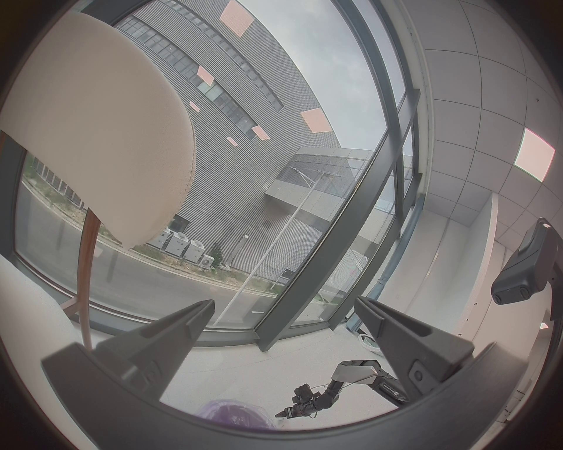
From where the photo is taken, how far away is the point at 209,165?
0.465 m

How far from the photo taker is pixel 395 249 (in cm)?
258.7

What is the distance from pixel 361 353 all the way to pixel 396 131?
2751 mm

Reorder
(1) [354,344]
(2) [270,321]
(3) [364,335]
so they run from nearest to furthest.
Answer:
(2) [270,321] → (1) [354,344] → (3) [364,335]

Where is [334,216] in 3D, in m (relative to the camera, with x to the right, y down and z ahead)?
(0.348, -0.061, 0.968)

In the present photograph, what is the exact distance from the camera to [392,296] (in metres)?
2.461

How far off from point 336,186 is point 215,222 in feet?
2.343

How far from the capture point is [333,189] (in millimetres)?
879

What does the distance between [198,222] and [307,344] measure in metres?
1.442

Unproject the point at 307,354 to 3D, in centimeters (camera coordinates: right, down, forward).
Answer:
(21.9, 110.2, 103.6)

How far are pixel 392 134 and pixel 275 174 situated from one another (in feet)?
3.870

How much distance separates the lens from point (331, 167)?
803 millimetres

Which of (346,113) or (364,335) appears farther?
(364,335)

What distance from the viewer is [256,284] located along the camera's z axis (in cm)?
78.3

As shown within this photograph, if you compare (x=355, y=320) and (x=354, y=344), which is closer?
(x=354, y=344)

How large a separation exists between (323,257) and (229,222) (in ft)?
1.951

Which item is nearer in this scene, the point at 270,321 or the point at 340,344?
the point at 270,321

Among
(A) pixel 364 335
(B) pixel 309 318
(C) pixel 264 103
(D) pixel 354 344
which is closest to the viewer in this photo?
(C) pixel 264 103

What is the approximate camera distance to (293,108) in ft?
1.800

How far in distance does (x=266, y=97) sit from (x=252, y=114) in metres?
0.095

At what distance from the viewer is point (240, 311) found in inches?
30.86

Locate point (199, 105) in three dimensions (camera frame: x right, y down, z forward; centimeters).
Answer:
(-26.0, -38.0, 36.3)

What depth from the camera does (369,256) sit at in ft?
6.023
